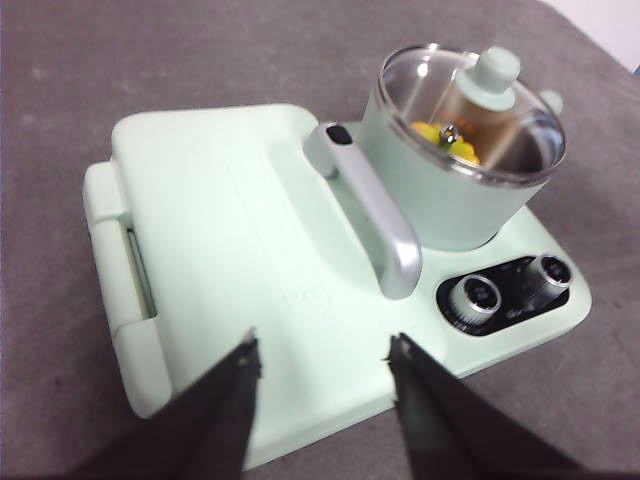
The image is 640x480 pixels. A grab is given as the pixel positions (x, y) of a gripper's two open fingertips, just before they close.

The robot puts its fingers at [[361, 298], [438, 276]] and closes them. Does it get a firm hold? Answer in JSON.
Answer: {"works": false, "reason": "off_balance"}

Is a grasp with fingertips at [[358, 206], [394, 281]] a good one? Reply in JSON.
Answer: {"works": false, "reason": "too_narrow"}

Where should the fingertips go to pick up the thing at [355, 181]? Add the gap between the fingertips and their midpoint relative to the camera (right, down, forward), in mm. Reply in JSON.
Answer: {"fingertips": [[333, 256], [420, 238]], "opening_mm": 69, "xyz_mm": [35, 4, 309]}

